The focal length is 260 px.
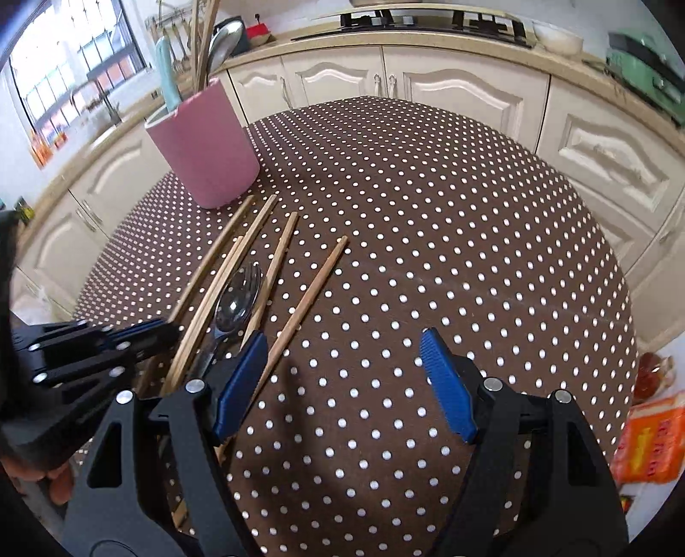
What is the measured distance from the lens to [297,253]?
181 mm

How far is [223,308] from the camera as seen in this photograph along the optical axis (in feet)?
0.509

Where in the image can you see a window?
(64, 86)

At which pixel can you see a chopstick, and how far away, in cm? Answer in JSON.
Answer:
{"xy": [308, 295], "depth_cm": 15.4}

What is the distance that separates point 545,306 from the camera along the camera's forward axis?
122 mm

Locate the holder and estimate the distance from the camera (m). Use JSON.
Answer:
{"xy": [203, 158], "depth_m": 0.191}

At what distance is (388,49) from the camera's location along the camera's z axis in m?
0.484

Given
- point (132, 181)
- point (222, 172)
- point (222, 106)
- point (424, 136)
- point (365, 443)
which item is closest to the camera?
point (365, 443)

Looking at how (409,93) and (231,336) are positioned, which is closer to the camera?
(231,336)

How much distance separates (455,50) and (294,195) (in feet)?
1.702

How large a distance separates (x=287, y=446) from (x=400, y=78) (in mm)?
726

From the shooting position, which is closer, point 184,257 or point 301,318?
point 301,318

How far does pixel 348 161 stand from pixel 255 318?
16.5cm

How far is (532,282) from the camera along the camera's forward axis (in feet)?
0.437

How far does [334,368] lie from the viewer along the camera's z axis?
13.0 centimetres

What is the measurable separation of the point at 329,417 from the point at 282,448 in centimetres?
3.1

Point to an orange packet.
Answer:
(650,441)

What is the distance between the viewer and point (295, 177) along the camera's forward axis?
0.237 m

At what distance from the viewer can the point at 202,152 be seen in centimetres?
18.7

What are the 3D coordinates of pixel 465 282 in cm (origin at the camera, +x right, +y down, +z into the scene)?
(7.1, 1.1, 14.4)

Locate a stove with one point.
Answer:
(428, 21)

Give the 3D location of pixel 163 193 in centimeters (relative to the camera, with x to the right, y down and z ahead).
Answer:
(-24.6, -9.6, 28.9)
